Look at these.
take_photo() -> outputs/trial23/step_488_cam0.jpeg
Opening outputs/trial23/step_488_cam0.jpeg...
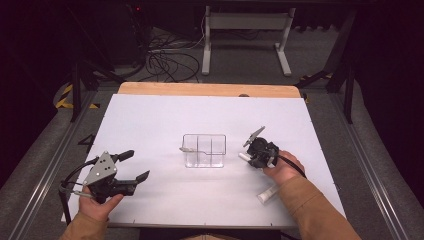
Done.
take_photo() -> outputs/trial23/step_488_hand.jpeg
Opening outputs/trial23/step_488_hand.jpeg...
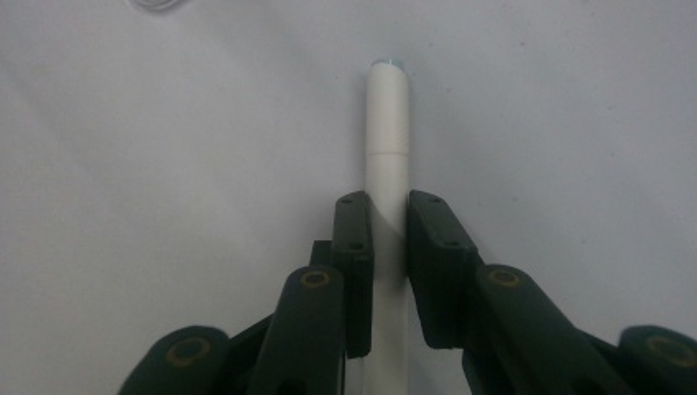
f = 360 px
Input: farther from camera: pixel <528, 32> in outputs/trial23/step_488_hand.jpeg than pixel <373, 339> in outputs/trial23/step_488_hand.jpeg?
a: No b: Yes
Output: b: Yes
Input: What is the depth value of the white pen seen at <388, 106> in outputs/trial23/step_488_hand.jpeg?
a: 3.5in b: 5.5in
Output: a: 3.5in
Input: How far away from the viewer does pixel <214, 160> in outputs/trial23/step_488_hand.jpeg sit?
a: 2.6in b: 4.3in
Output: b: 4.3in
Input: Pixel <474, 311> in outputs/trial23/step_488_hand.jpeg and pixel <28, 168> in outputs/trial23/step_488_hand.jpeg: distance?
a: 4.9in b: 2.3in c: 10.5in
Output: a: 4.9in
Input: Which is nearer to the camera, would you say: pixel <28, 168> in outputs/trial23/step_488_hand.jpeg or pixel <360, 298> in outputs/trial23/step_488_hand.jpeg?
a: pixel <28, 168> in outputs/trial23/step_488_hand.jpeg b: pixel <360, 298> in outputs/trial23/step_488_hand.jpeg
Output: b: pixel <360, 298> in outputs/trial23/step_488_hand.jpeg
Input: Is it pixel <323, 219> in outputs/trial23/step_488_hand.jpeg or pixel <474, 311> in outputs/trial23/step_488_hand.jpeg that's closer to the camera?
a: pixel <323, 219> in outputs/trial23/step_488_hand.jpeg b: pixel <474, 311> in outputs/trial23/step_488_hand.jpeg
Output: b: pixel <474, 311> in outputs/trial23/step_488_hand.jpeg
